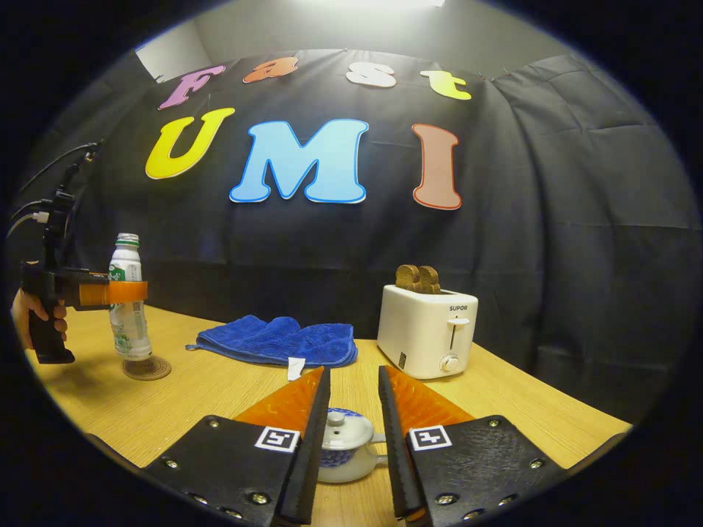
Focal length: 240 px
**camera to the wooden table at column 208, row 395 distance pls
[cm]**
Looks like 22.3 centimetres.

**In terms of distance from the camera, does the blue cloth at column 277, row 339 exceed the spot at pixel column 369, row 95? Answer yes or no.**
no

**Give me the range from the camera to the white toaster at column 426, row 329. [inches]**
About 13.1 inches.

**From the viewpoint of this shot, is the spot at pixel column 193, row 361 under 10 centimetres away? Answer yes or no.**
no

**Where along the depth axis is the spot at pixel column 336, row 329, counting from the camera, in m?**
Looks like 0.489 metres.

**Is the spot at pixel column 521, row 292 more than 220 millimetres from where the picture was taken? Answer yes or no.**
yes

